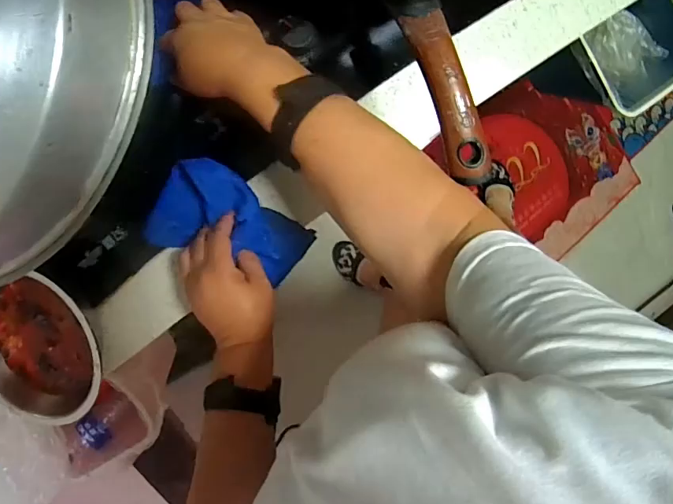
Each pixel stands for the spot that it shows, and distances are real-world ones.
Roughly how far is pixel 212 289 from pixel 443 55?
300 mm

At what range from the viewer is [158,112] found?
55.9 centimetres

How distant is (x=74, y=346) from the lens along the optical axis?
1.751ft

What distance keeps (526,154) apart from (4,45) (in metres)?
1.328

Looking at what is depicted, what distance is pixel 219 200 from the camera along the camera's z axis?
505mm

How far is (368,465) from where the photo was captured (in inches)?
9.11

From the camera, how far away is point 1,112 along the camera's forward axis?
23.8 centimetres

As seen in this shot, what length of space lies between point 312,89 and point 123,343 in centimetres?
41.1

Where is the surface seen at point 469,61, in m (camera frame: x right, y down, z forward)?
(0.160, -0.217, 0.509)

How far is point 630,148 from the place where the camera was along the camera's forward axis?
4.420ft

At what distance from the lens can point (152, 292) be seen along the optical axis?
0.553 m

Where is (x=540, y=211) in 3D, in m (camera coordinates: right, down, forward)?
(0.598, -0.135, 1.324)

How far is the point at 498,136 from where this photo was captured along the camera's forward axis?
1.301 meters

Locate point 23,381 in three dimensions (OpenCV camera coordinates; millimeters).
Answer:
(-394, 157, 505)

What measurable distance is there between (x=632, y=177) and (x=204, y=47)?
1464 mm

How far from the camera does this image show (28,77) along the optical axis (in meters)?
0.238
